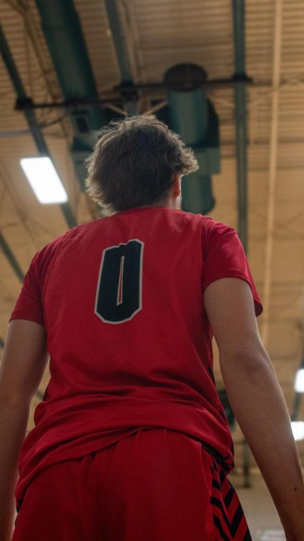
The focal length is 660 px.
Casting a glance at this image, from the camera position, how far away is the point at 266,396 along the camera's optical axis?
4.78 feet

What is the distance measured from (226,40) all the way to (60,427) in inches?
333

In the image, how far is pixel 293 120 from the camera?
397 inches

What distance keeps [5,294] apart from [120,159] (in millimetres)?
13022

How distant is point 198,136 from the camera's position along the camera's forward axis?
8.54 metres

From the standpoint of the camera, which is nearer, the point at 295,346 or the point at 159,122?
the point at 159,122

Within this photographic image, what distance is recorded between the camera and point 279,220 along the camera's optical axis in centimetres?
1211

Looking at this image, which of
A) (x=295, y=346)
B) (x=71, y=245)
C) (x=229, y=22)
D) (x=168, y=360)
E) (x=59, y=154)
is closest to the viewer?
(x=168, y=360)

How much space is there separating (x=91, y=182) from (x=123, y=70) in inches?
274

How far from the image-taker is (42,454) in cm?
142

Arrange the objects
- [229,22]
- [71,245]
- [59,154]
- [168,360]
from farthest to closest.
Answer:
[59,154] > [229,22] > [71,245] > [168,360]

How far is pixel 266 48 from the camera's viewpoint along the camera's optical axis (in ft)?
29.5

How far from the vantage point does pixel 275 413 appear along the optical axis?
144 cm

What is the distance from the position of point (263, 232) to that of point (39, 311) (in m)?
11.0

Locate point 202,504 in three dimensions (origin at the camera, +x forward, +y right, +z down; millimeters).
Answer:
(1270, 96, 445)

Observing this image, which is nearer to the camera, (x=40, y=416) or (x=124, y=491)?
(x=124, y=491)

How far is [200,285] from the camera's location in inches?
64.0

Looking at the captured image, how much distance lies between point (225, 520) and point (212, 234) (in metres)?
0.72

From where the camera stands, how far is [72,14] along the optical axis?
7533mm

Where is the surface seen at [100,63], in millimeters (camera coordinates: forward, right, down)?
(9441, -749, -2990)

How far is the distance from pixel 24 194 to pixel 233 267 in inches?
410

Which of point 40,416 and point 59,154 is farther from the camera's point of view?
point 59,154

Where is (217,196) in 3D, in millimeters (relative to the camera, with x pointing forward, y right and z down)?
(11619, 1155, -1306)
